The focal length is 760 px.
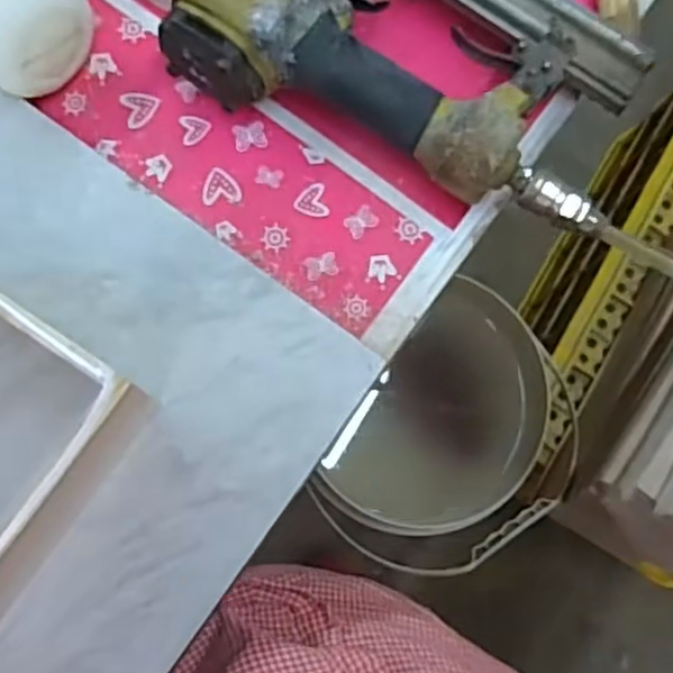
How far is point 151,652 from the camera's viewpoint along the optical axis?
1.245ft

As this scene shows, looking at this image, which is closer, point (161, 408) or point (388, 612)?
point (161, 408)

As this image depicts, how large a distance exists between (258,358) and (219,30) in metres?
0.168

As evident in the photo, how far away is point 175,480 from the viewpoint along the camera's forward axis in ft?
1.299

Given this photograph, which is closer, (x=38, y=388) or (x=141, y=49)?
(x=38, y=388)

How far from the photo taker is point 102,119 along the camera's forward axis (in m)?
0.444

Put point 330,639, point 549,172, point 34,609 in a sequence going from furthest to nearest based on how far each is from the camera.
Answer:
point 549,172 > point 330,639 > point 34,609

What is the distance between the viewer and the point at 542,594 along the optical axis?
3.470 feet

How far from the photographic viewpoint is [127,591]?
0.382 m

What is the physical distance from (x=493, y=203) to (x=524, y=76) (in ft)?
0.227

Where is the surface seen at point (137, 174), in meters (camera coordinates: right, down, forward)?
(-0.112, -0.090, 0.434)

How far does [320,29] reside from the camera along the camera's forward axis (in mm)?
415

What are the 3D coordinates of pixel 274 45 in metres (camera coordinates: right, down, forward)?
(-0.032, -0.149, 0.403)

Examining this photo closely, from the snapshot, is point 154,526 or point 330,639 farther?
point 330,639

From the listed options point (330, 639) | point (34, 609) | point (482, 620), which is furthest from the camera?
point (482, 620)

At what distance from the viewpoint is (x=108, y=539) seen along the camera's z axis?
38.4 centimetres

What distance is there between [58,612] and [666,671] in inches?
38.72

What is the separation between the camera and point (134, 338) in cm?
40.7

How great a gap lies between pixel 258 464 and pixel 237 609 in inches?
5.01

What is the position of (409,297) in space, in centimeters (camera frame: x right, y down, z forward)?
(4.2, -2.1, 43.4)

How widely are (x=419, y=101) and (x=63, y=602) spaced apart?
321mm

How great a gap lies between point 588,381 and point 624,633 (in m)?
0.474

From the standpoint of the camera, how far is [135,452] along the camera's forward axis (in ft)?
1.293
